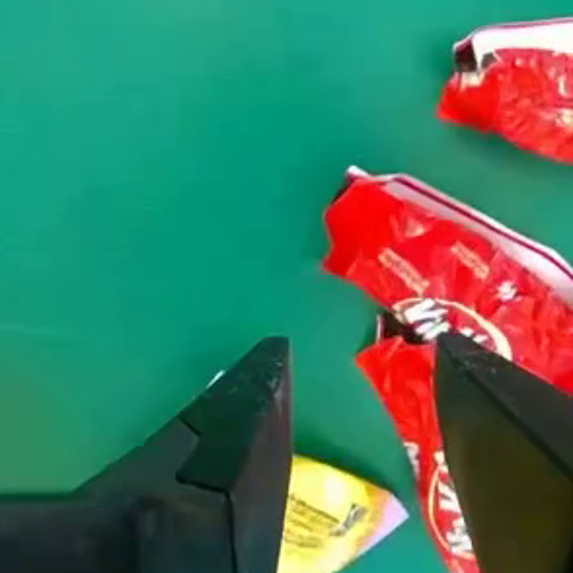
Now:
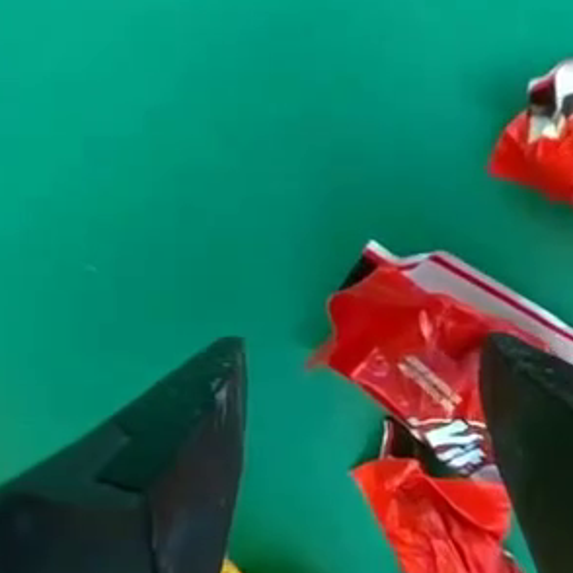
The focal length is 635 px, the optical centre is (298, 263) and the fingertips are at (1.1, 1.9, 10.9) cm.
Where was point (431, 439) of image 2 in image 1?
[409, 317]
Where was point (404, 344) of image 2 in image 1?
[381, 240]
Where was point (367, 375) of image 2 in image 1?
[357, 271]
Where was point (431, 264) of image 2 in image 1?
[397, 183]
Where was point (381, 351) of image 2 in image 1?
[365, 250]
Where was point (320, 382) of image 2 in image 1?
[325, 283]
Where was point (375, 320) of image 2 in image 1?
[359, 226]
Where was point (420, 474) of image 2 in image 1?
[404, 346]
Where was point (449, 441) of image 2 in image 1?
[422, 316]
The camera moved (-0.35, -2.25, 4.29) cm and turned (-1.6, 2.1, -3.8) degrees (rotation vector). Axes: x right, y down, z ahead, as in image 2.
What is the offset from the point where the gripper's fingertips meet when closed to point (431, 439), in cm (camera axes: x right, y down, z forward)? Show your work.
Same point in image 1: (409, 317)
Lens distortion: small
With the camera's turn undone = (409, 317) rotated by (1.6, -2.1, 3.8) degrees = (382, 305)
Parallax in y = 305 - 439 = -134 px
Pixels from centre = 305 - 263 = 42 px
Depth = (focal length · move down - pixels from centre · move ahead) / parallax = (635 · (-2.25) - 42 · 4.29) / (-134) = (-1428.75 - 180.18) / (-134) = -1608.93 / (-134) = 12.0 cm
Right of the camera = (x - centre x) · depth / focal length = (431 - 298) · 12.0 / 635 = 2.5 cm
Down from the camera = (y - centre y) · depth / focal length = (439 - 263) · 12.0 / 635 = 3.3 cm
Offset = (right, down, depth) - fingertips = (2.5, 3.3, 12.0) - (1.1, 1.9, 10.9) = (1.4, 1.4, 1.1) cm
Is that point where the fingertips would close? maybe
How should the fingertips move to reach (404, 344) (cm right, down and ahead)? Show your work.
Same point in image 1: (381, 240)
Lens distortion: small
With the camera's turn undone = (381, 240) rotated by (1.6, -2.1, 3.8) degrees = (359, 227)
Parallax in y = 227 - 344 = -117 px
Pixels from centre = 227 - 263 = -36 px
Depth = (focal length · move down - pixels from centre · move ahead) / parallax = (635 · (-2.25) - (-36) · 4.29) / (-117) = (-1428.75 - (-154.44)) / (-117) = -1274.31 / (-117) = 10.9 cm
Right of the camera = (x - centre x) · depth / focal length = (404 - 298) · 10.9 / 635 = 1.8 cm
Down from the camera = (y - centre y) · depth / focal length = (344 - 263) · 10.9 / 635 = 1.4 cm
Offset = (right, down, depth) - fingertips = (1.8, 1.4, 10.9) - (1.1, 1.9, 10.9) = (0.7, -0.5, 0.0) cm
Is that point where the fingertips would close? yes
